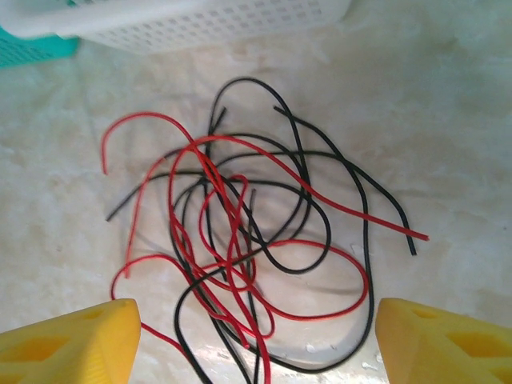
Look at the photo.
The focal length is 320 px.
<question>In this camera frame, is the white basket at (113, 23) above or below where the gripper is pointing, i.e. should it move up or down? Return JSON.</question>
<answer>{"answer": "up"}</answer>
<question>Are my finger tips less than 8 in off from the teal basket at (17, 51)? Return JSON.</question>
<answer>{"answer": false}</answer>
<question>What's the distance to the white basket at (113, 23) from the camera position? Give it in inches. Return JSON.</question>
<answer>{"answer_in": 7.0}</answer>
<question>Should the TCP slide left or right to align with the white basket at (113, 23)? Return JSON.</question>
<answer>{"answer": "left"}</answer>
